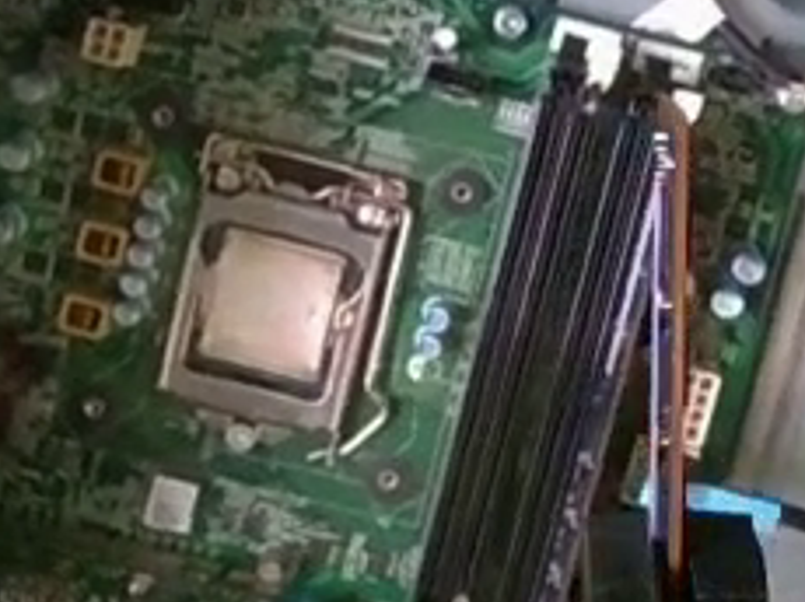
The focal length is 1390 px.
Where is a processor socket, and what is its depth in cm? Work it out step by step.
Position in the image: (295, 239)
Edge pixels: (258, 422), (311, 158)
Size in pixels = sqrt((311 - 258)^2 + (422 - 158)^2) = 269 px
Physical size: about 6.7 cm
Depth = focal length * physical size / size in pixels = 1390 * 6.7 / 269 = 34.6 cm
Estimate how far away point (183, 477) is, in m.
0.347
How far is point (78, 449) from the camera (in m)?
0.345
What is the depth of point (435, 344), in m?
0.338
